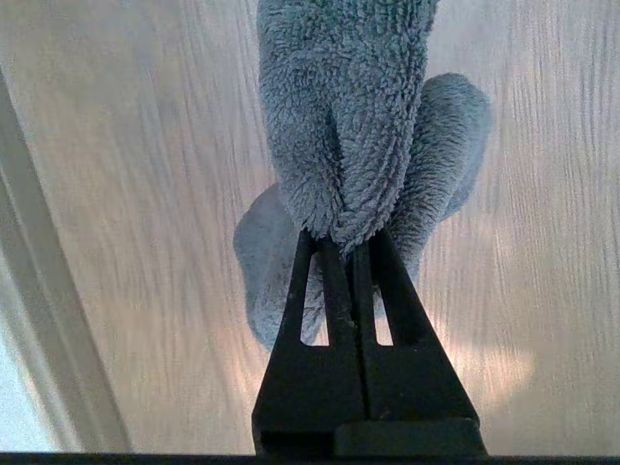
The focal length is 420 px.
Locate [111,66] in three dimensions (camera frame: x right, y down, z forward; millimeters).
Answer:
(-142, -118, 299)

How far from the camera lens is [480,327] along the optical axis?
1.218 feet

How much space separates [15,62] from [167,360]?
0.278 m

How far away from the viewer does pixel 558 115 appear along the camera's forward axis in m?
0.294

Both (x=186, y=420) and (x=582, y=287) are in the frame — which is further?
(x=186, y=420)

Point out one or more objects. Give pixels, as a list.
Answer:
- cloth (344, 116)

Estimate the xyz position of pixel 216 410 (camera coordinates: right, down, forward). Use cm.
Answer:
(-9.7, 18.2, 42.6)

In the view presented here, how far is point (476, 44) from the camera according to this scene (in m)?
0.281

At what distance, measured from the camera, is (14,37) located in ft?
0.966

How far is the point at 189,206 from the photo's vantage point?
13.37 inches

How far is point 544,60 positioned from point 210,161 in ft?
0.796

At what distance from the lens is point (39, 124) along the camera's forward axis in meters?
0.318

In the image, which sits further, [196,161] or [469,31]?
[196,161]

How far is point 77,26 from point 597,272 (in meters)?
0.435

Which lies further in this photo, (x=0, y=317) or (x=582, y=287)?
(x=582, y=287)

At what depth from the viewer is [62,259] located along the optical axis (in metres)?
0.362

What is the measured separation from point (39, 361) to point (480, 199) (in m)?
0.376

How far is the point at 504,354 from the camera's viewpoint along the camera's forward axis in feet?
1.250
